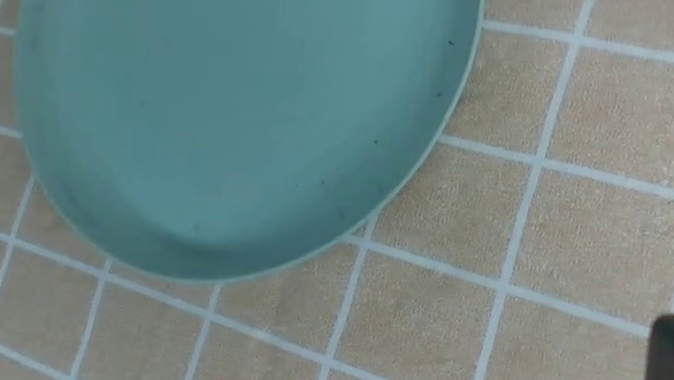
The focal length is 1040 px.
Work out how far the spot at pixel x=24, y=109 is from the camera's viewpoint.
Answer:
Close to 40 centimetres.
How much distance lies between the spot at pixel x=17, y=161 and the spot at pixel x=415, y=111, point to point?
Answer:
About 17 centimetres, straight-line.
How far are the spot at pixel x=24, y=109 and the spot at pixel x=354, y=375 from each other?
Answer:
It comes to 17 centimetres.
